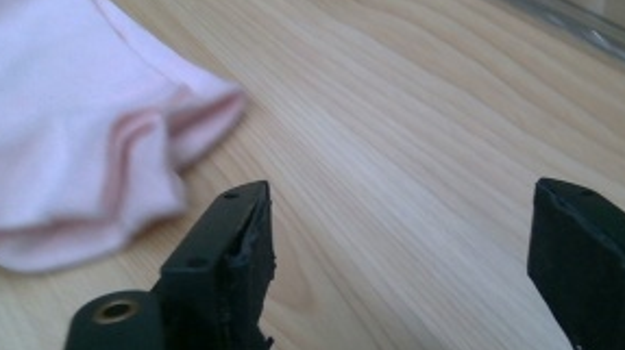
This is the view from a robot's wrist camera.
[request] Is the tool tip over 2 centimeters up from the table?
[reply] yes
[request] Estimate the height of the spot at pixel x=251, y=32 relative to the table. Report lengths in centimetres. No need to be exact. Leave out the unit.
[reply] 0
